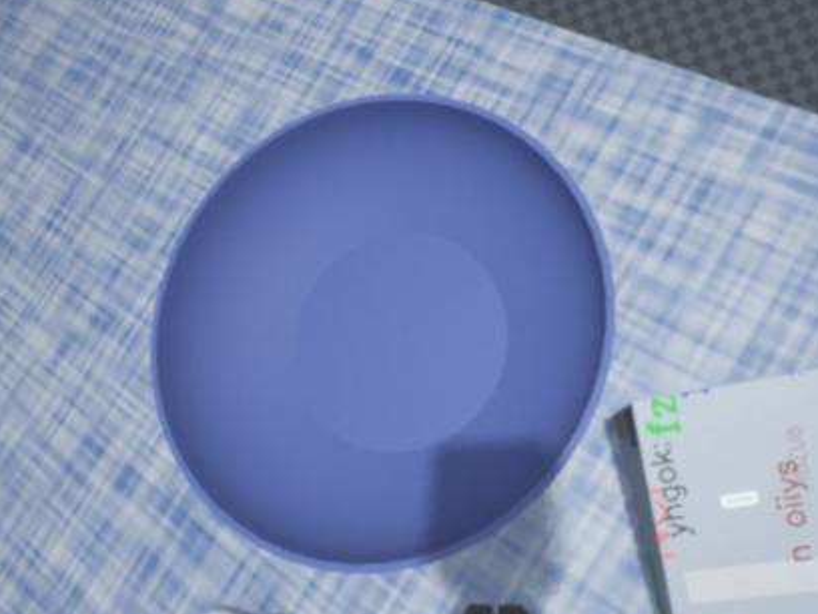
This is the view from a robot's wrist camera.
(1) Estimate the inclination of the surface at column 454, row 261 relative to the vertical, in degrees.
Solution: about 90 degrees
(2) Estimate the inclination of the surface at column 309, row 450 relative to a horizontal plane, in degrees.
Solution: about 31 degrees
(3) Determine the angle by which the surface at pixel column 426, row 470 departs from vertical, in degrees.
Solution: about 61 degrees
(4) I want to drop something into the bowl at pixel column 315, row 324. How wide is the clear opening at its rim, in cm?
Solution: about 15.4 cm
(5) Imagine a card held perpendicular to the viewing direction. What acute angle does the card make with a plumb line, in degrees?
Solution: about 66 degrees
